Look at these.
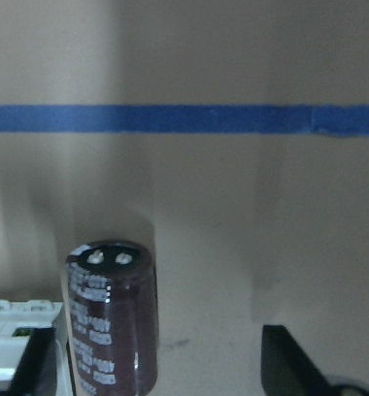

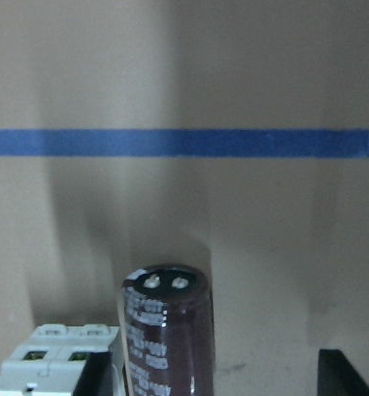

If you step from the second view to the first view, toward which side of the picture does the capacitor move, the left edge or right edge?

left edge

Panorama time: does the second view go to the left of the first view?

yes

